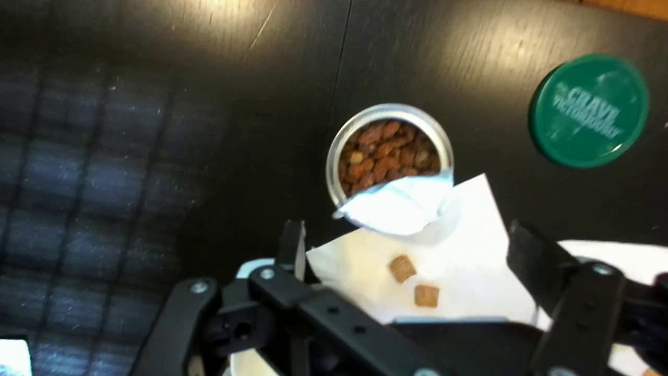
Which of the spot at (x=271, y=360) or the brown nuts at (x=384, y=157) is the shorter distance from the camera?
a: the spot at (x=271, y=360)
b: the brown nuts at (x=384, y=157)
Answer: a: the spot at (x=271, y=360)
Which of the spot at (x=18, y=359) or the spot at (x=504, y=83) is the shorter distance from the camera?
a: the spot at (x=504, y=83)
b: the spot at (x=18, y=359)
Answer: a: the spot at (x=504, y=83)
Can you estimate how far the brown nuts at (x=384, y=157) is from the spot at (x=627, y=195)?
a: 512 mm
b: 324 mm
c: 205 mm
Answer: c: 205 mm
In this picture, how far from the camera is the spot at (x=627, y=195)?
a: 317 mm
b: 204 mm
c: 131 mm
Answer: a: 317 mm
